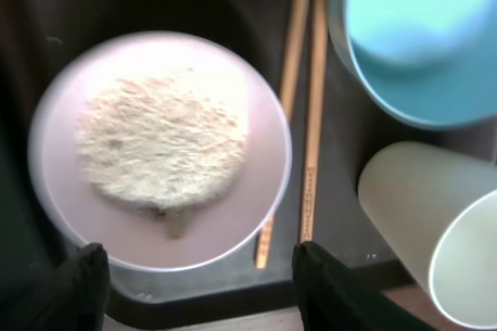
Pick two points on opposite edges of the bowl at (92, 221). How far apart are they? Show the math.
True span ~ 13.6 cm
Opposite edges: (160, 32), (160, 270)
Span in the image = 270 - 32 = 238 px
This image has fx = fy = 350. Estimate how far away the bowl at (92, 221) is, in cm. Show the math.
Depth = focal length * true span / span in the image = 350 * 13.6 / 238 = 20.0 cm
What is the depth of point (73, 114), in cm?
18.6
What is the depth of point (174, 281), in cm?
24.3
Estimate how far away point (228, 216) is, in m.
0.206
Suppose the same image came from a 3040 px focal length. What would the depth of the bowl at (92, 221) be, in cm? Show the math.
Depth = focal length * true span / span in the image = 3040 * 13.6 / 238 = 173.7 cm
